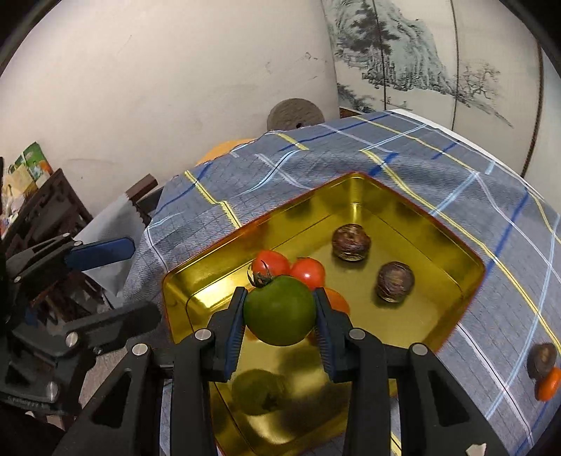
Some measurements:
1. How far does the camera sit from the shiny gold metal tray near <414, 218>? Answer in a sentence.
The depth of the shiny gold metal tray near <414, 218> is 18.0 cm.
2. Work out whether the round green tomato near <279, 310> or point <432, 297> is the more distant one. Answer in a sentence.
Of the two, the round green tomato near <279, 310> and point <432, 297>, the farther is point <432, 297>.
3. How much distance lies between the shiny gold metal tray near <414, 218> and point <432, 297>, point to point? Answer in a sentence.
A string stretched from the shiny gold metal tray near <414, 218> to point <432, 297> would measure 7.9 cm.
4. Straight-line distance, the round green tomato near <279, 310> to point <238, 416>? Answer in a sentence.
The round green tomato near <279, 310> and point <238, 416> are 11.8 cm apart.
